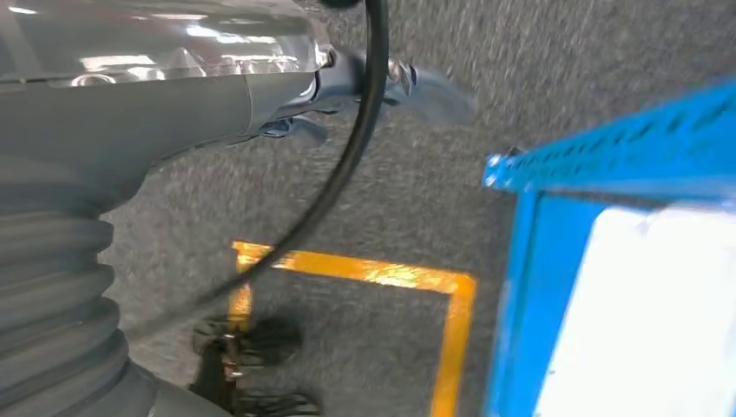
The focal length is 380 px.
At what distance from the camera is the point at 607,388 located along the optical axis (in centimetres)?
40.7

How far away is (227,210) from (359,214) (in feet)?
0.955

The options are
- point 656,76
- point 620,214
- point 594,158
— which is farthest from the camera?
point 656,76

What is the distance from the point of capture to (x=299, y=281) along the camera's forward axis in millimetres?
810

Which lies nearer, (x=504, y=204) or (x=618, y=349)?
(x=618, y=349)

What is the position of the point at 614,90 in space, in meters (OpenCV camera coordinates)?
(0.467, -0.228, 0.703)

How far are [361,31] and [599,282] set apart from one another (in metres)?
0.616

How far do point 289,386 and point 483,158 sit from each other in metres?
0.641

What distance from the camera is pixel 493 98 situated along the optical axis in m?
0.731

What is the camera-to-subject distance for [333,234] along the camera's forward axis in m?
0.793

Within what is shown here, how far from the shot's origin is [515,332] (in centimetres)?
49.0

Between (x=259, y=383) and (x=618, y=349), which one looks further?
(x=259, y=383)

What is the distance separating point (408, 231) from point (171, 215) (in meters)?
0.527

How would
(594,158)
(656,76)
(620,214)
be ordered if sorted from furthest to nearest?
1. (656,76)
2. (620,214)
3. (594,158)

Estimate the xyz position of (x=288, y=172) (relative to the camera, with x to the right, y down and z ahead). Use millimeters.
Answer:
(-167, -82, 794)

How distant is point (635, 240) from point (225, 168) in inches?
28.91

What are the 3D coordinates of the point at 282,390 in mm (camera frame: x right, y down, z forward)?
(-190, 398, 834)

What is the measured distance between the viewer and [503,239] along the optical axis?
0.750 m

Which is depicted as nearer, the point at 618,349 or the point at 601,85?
the point at 618,349

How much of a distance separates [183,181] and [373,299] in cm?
48.9

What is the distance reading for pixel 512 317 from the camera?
0.492m

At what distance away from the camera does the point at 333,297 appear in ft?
2.633

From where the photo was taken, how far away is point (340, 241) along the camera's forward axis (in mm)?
792
